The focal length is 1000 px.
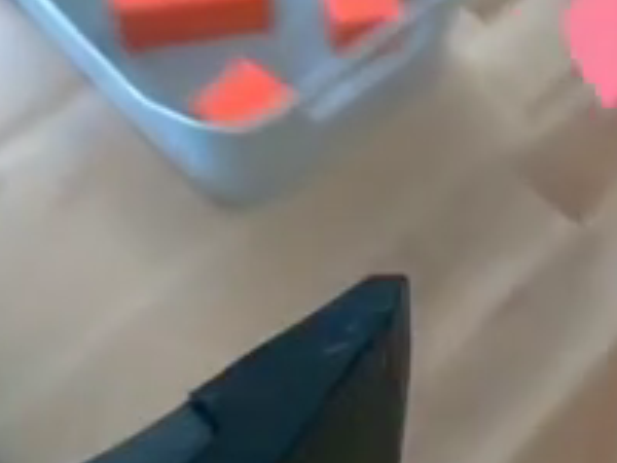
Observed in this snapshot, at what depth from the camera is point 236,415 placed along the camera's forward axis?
0.077 m

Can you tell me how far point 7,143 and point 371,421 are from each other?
0.351m

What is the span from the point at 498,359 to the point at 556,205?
70 millimetres

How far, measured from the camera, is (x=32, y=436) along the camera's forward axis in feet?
1.217

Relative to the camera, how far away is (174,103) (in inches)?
16.56

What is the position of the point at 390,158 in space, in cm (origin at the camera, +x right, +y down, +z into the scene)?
(3.4, -3.0, 40.9)

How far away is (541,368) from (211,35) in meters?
0.190

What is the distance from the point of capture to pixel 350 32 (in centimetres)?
40.3

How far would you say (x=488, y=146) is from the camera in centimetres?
41.1

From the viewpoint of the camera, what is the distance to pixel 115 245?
1.304 feet

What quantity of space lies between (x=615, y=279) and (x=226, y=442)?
1.110 ft

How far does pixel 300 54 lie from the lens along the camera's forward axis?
42.6 cm

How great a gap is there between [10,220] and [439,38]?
17.4cm

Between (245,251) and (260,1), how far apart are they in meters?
0.101

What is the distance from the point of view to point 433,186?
404 millimetres

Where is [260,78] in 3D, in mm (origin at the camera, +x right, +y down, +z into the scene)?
(-17, -58, 388)

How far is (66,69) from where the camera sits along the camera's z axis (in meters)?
0.428

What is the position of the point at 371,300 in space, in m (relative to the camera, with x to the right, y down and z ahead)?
(0.007, 0.007, 0.101)
